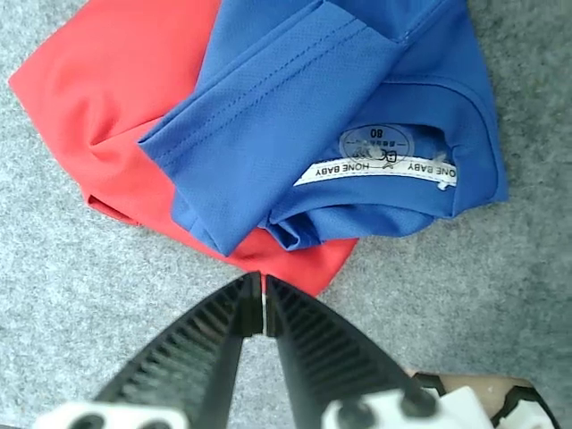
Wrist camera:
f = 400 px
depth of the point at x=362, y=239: 0.228 metres
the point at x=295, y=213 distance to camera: 0.207 metres
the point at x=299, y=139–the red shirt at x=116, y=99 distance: 0.097 metres
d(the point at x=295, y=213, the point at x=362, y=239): 0.046 metres
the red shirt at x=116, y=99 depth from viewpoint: 0.204 metres
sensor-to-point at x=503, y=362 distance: 0.228 metres
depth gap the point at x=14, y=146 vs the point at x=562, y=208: 0.044 metres
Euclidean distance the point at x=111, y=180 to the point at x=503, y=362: 0.236 metres
